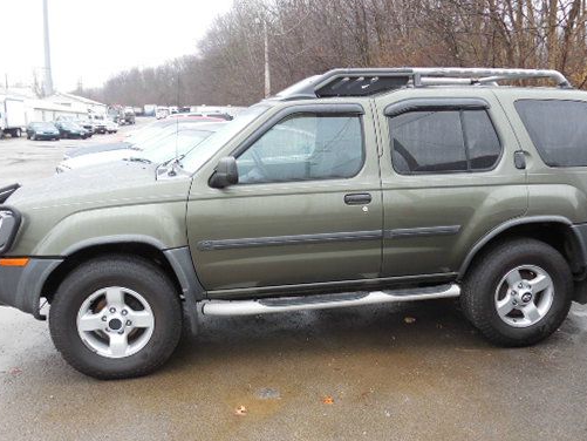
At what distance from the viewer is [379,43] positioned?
707 inches

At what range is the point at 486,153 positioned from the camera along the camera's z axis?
432 cm

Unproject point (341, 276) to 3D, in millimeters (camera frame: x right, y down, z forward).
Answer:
(351, 407, 4169)

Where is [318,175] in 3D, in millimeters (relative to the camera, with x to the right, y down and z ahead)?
(175, -319, 4065)

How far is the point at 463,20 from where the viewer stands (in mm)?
13341

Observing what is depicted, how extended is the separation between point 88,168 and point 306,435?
3.10 m

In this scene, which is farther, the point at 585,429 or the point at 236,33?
the point at 236,33

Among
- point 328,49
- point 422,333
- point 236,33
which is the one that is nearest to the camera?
point 422,333

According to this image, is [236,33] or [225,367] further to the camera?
[236,33]

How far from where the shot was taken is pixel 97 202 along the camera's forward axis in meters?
3.81

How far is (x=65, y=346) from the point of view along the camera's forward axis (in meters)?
3.82

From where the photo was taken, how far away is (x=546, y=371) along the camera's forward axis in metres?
4.01

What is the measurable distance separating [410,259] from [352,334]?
889mm

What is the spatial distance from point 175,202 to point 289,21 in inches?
822

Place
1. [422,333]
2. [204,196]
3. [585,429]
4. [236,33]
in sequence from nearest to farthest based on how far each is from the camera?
[585,429] → [204,196] → [422,333] → [236,33]

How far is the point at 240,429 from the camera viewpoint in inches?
131

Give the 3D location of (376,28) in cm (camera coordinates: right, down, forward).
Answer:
(261, -600, 1807)

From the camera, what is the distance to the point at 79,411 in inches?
140

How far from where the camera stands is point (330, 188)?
13.2 ft

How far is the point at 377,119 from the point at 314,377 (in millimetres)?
1903

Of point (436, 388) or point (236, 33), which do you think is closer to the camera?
point (436, 388)

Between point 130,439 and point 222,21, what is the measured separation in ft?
123

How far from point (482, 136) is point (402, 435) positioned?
231 centimetres
